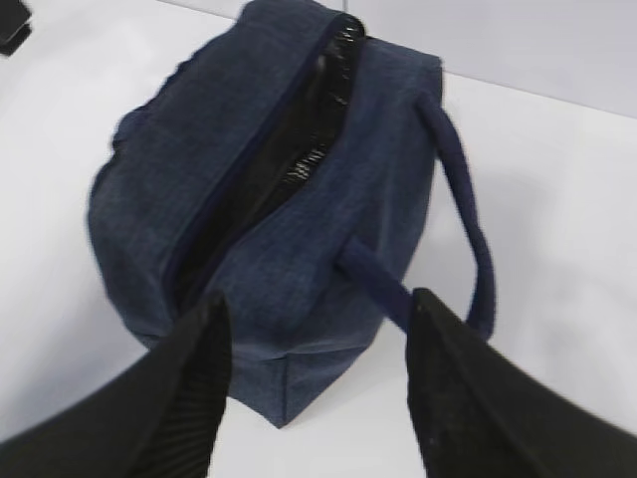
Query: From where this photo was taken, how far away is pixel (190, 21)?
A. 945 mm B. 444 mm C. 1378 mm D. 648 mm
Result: D
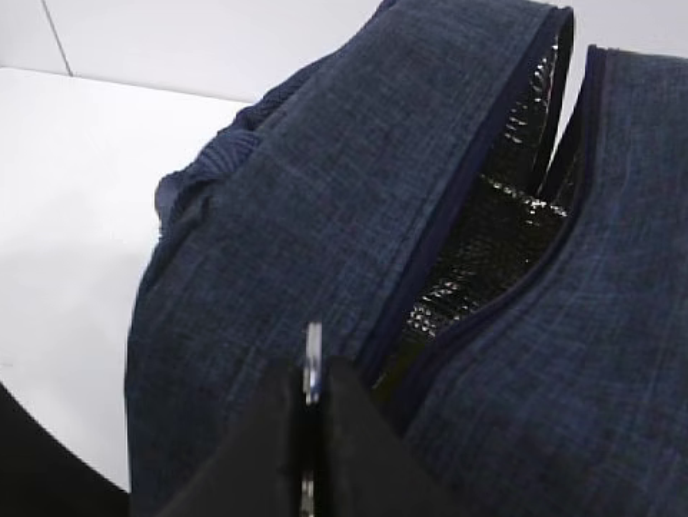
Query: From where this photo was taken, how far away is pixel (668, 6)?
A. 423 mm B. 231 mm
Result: A
